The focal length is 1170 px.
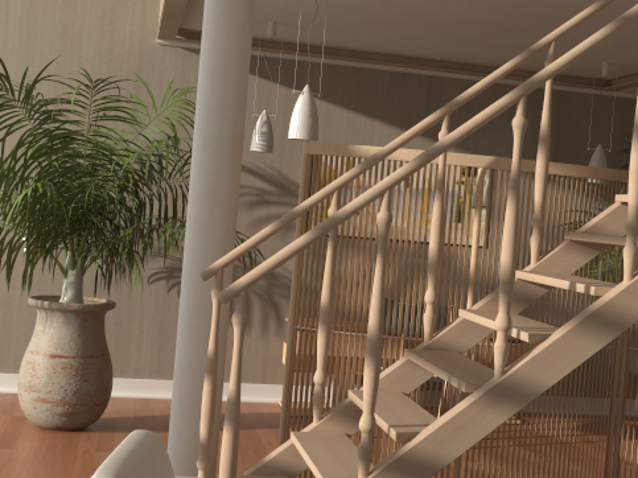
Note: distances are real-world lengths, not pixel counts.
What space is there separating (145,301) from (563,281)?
443 cm

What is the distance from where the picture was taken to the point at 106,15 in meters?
7.93

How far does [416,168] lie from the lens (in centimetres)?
366

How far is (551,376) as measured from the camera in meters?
3.74

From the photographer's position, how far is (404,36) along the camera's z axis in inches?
286

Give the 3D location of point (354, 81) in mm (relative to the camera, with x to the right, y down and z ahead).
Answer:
(252, -1107, 8203)

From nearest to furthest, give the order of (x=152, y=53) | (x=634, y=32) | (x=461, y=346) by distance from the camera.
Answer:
(x=461, y=346), (x=634, y=32), (x=152, y=53)

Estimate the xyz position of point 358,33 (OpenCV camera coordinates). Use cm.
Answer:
(25, -129, 735)

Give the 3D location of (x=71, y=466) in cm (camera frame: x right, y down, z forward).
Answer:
(-120, 112, 595)

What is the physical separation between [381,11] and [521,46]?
1.22m

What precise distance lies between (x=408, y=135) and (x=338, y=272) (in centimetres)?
68

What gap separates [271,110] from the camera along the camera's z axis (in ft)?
26.7

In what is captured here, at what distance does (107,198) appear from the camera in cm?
677

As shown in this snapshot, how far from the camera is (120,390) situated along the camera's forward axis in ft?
26.3

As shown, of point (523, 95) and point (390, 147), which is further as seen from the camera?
point (390, 147)

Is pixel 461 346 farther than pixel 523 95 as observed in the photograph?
Yes

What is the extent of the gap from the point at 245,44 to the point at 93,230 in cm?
231

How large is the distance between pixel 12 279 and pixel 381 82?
2.80m

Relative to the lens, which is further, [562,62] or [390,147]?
[390,147]

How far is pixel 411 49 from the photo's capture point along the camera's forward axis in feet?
25.7

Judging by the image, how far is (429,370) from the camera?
13.8 ft

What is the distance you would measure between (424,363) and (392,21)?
301 cm

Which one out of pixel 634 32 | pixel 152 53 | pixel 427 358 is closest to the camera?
pixel 427 358
